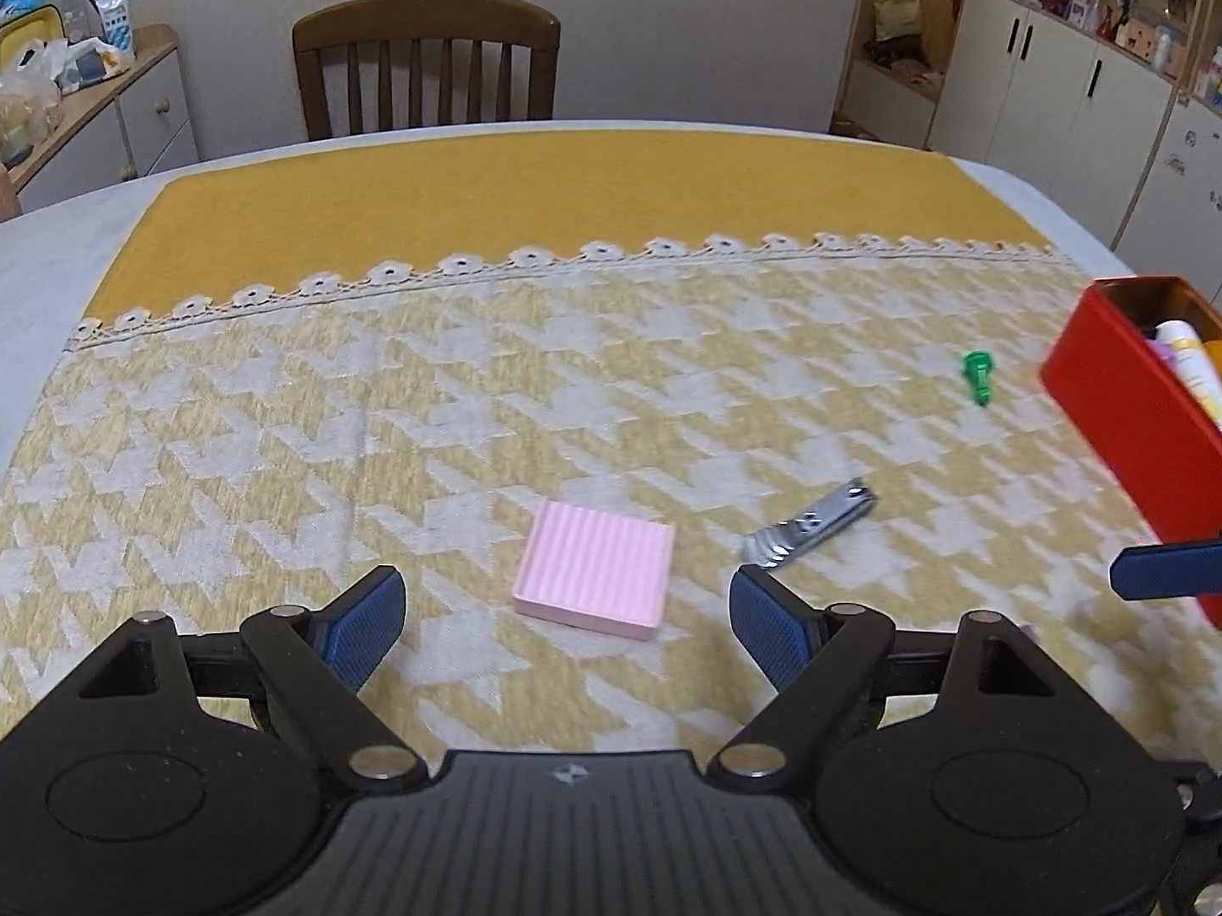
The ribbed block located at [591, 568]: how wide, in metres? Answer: Somewhere near 0.043 m.
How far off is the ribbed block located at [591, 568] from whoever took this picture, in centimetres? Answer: About 18.4 cm.
